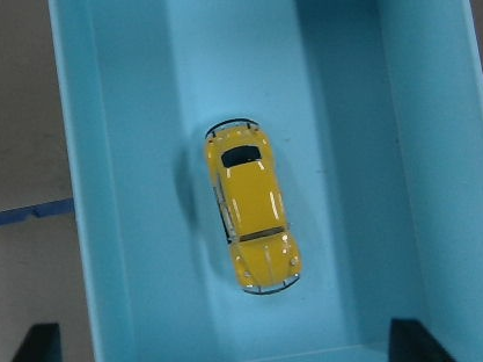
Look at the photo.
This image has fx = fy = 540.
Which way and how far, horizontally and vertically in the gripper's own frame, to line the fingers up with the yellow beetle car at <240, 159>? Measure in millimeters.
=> To center the yellow beetle car at <240, 159> on the tool axis, the gripper moves 27 millimeters to the right and 26 millimeters up.
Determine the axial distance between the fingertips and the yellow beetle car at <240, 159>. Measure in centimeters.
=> The approach-axis offset between the TCP and the yellow beetle car at <240, 159> is 20.9 centimeters.
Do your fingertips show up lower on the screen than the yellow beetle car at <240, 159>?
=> Yes.
